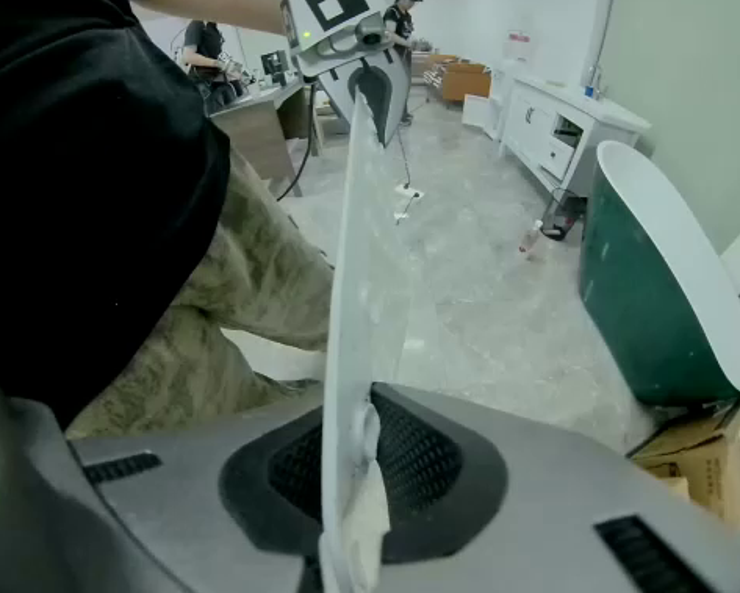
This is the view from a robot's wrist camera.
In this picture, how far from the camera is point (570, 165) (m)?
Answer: 1.14 m
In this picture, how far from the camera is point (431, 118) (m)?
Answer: 2.49 m
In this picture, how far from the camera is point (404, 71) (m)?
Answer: 0.20 m
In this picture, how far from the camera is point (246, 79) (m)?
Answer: 1.22 m
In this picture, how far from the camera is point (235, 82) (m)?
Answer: 1.20 m
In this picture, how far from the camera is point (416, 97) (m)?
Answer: 2.93 m
